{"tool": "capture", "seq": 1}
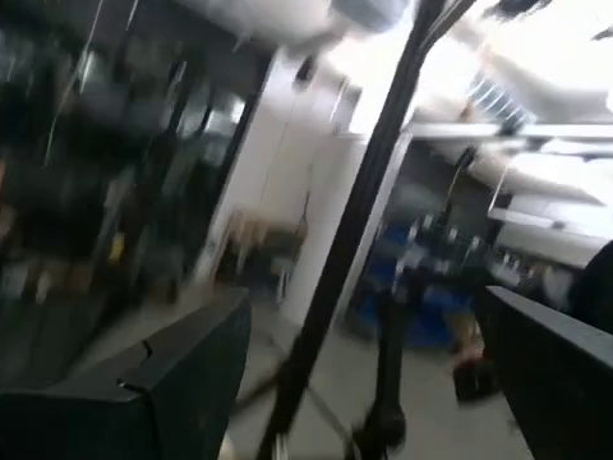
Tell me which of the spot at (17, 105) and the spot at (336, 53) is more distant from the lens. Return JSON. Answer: {"value": "spot at (336, 53)"}
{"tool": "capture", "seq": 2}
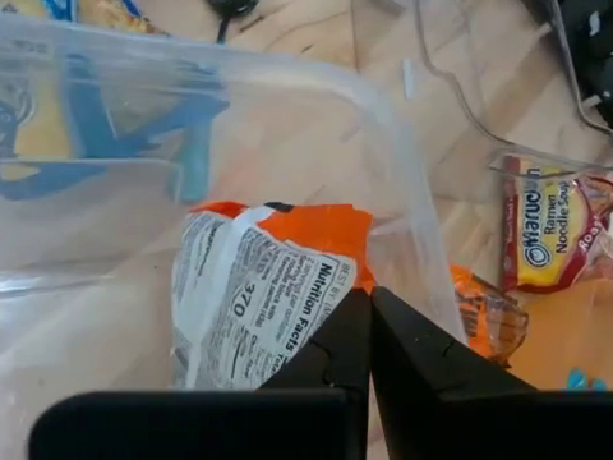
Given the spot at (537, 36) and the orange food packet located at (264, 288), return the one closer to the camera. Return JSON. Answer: {"value": "orange food packet located at (264, 288)"}
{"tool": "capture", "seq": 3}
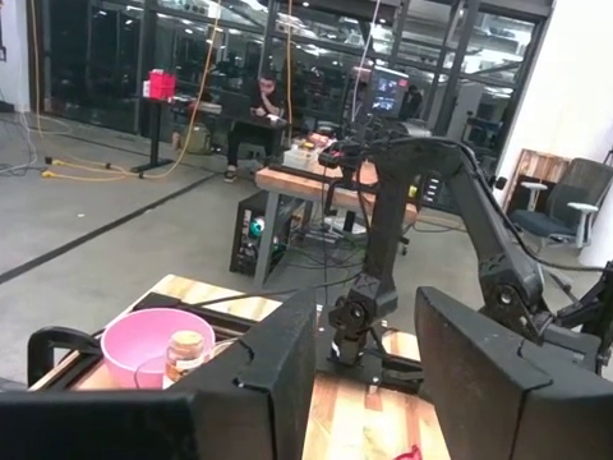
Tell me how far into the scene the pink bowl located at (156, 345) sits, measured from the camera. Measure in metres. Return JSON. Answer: {"value_m": 0.64}
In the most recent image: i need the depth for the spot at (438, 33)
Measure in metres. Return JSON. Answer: {"value_m": 4.32}
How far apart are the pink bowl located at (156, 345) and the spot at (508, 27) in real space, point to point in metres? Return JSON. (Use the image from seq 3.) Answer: {"value_m": 4.99}
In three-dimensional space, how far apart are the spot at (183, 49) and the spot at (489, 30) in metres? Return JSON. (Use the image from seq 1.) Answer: {"value_m": 2.93}
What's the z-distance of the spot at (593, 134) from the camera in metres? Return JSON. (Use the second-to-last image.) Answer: {"value_m": 0.48}
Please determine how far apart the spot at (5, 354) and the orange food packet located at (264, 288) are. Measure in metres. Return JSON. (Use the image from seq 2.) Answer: {"value_m": 0.15}
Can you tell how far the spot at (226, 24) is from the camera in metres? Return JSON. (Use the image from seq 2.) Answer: {"value_m": 0.29}
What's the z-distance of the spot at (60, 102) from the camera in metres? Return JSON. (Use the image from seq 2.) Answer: {"value_m": 0.19}
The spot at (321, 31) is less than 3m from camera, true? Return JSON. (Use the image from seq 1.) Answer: {"value": false}
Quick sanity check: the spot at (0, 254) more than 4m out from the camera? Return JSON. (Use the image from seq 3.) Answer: {"value": false}
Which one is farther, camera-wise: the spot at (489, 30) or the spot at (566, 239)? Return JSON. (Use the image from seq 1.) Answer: {"value": "spot at (566, 239)"}
